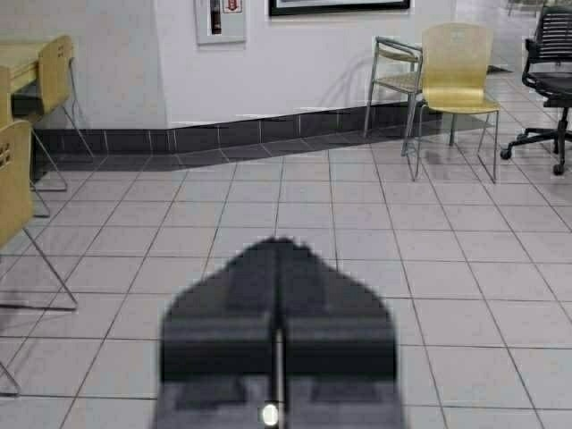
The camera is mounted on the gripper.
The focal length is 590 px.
Q1. What's the distance to the table at column 20, row 61 from the camera position? I need it in feet. Round it.
A1. About 9 feet.

Q2. Please determine how far apart pixel column 553, row 397 and the table at column 20, row 61 are. I need it in feet. Round it.
A2. About 8 feet.

Q3. I wonder if pixel column 558, row 387 is further away from the camera than pixel column 294, row 149.
A3. No.

Q4. Between pixel column 553, row 397 and pixel column 291, row 219, what's closest to the camera?
A4. Pixel column 553, row 397.

Q5. Determine whether pixel column 247, row 148 is positioned farther from the camera than pixel column 44, row 200.
A5. Yes.

